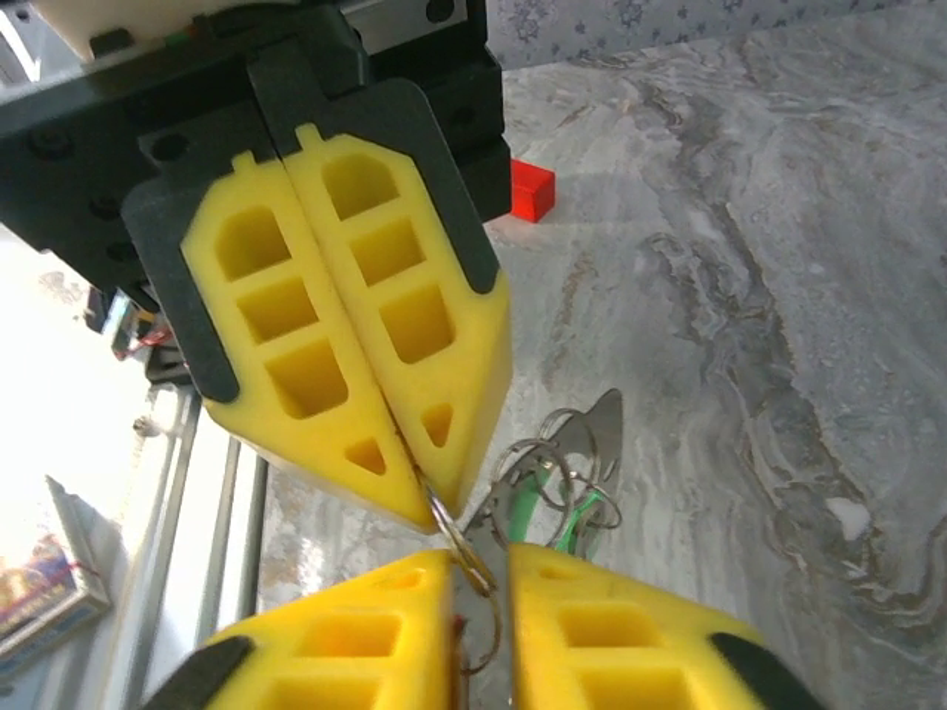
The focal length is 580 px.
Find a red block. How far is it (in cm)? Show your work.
Pixel: (534, 184)
Opposite edges: (533, 166), (533, 222)
Size in the image = 222 - 166 = 56 px
Physical size: about 4.2 cm
Depth = focal length * physical size / size in the image = 580 * 4.2 / 56 = 43.5 cm
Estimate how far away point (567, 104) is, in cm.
55.4
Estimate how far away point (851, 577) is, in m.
0.260
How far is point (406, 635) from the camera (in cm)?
6.5
